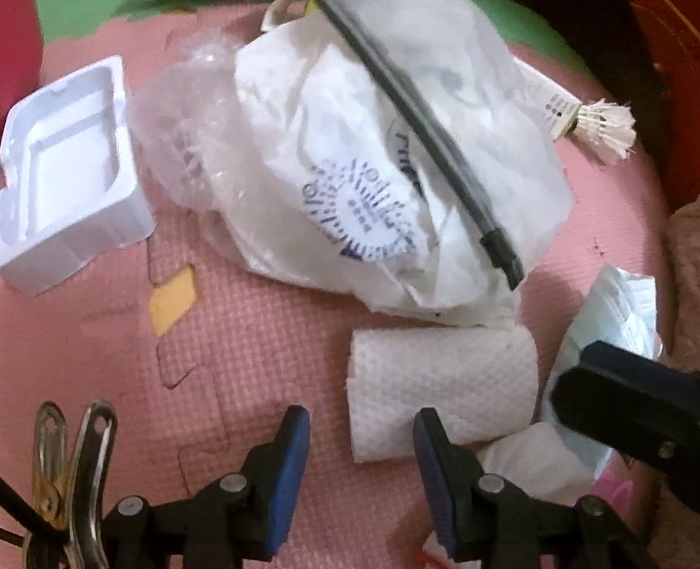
Q: What distance is the paper towel roll at 441,388 from the camera at?
A: 0.119 meters
Q: Taking 0.06 meters as the threshold, is the white bags at 375,165 beyond it from the camera?
A: yes
Q: I want to know how far pixel 370,82 is from the camera.
A: 0.107 meters
Q: what's the real distance the paper towel roll at 441,388 to pixel 252,106
A: 0.116 meters
Q: How far does pixel 438,226 sit from the white bags at 375,165?
A: 0.027 meters
Q: Taking depth into account, what's the distance between pixel 370,82 and pixel 324,549?
A: 0.173 meters
